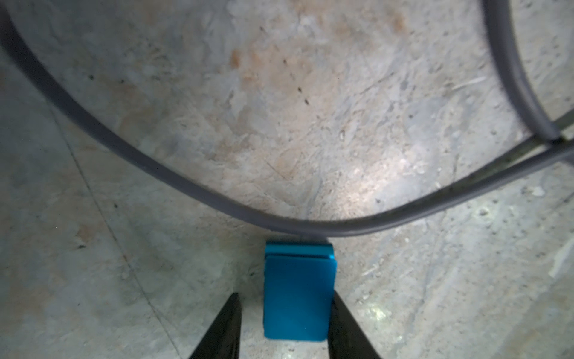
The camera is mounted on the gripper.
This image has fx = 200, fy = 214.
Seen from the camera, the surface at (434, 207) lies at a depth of 8.1 centimeters.
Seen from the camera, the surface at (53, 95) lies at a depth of 7.1 centimeters.
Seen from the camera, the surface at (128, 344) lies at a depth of 10.6 centimeters.
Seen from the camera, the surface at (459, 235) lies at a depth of 8.7 centimeters.
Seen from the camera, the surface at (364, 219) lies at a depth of 8.5 centimeters.
